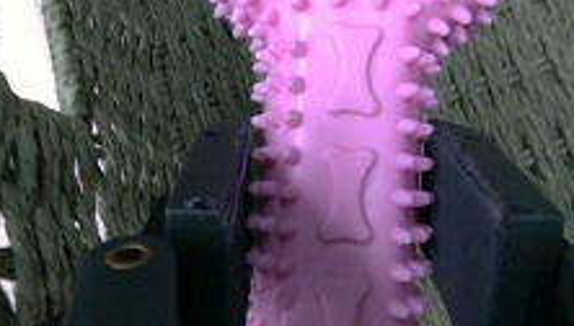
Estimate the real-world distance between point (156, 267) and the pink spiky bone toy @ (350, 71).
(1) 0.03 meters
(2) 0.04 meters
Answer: 2
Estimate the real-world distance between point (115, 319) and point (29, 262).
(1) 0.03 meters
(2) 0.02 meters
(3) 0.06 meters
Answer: 1
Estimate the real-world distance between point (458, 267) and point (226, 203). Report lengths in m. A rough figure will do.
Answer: 0.03 meters
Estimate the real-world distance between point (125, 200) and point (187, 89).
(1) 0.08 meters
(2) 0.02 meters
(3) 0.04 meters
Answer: 1
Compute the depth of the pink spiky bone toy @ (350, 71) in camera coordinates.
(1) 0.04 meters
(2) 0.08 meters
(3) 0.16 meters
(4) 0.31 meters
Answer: 2
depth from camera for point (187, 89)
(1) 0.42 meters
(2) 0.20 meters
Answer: 2
